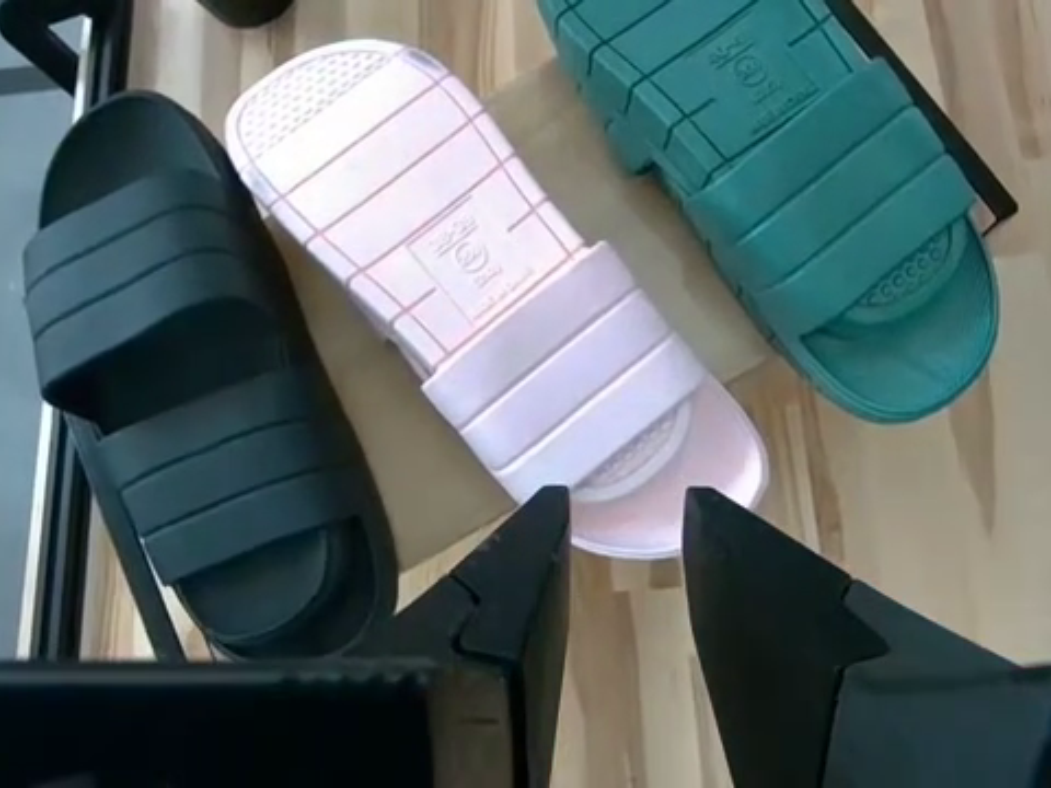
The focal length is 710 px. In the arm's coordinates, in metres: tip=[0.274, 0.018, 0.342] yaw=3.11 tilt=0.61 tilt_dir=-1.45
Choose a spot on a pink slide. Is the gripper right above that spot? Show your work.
Pink slide: pixel (585, 406)
Going straight down, the gripper lands at: (649, 561)
Offset right in the picture ≈ -0.023 m
Offset up in the picture ≈ 0.058 m
Picture right, in the arm's axes = (cos(yaw), sin(yaw)) = (cos(3.11), sin(3.11)) = (-1.000, 0.032)
Picture up, in the arm's axes = (-sin(yaw), cos(yaw)) = (-0.032, -1.000)
Move = offset right * picture right + offset up * picture up = -0.023 * (-1.000, 0.032) + 0.058 * (-0.032, -1.000) = (0.021, -0.059) m
Goal = tip + move = (0.274, 0.018) + (0.021, -0.059) = (0.295, -0.041) m
Length of the move = sqrt(0.021^2 + (-0.059)^2) = 0.063 m
Lined up (within 0.02 m)? 0.063 >= 0.02, so no
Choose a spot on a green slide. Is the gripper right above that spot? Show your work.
Green slide: pixel (736, 90)
Going straight down, the gripper lands at: (649, 561)
Offset right in the picture ≈ 0.042 m
Offset up in the picture ≈ 0.190 m
Picture right, in the arm's axes = (cos(yaw), sin(yaw)) = (cos(3.11), sin(3.11)) = (-1.000, 0.032)
Picture up, in the arm's axes = (-sin(yaw), cos(yaw)) = (-0.032, -1.000)
Move = offset right * picture right + offset up * picture up = 0.042 * (-1.000, 0.032) + 0.190 * (-0.032, -1.000) = (-0.048, -0.189) m
Goal = tip + move = (0.274, 0.018) + (-0.048, -0.189) = (0.226, -0.171) m
Length of the move = sqrt((-0.048)^2 + (-0.189)^2) = 0.195 m
Lined up (within 0.02 m)? 0.195 >= 0.02, so no
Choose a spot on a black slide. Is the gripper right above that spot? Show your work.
Black slide: pixel (182, 375)
Going straight down, the gripper lands at: (649, 561)
Offset right in the picture ≈ -0.185 m
Offset up in the picture ≈ 0.072 m
Picture right, in the arm's axes = (cos(yaw), sin(yaw)) = (cos(3.11), sin(3.11)) = (-1.000, 0.032)
Picture up, in the arm's axes = (-sin(yaw), cos(yaw)) = (-0.032, -1.000)
Move = offset right * picture right + offset up * picture up = -0.185 * (-1.000, 0.032) + 0.072 * (-0.032, -1.000) = (0.183, -0.078) m
Goal = tip + move = (0.274, 0.018) + (0.183, -0.078) = (0.457, -0.060) m
Length of the move = sqrt(0.183^2 + (-0.078)^2) = 0.199 m
Lined up (within 0.02 m)? 0.199 >= 0.02, so no
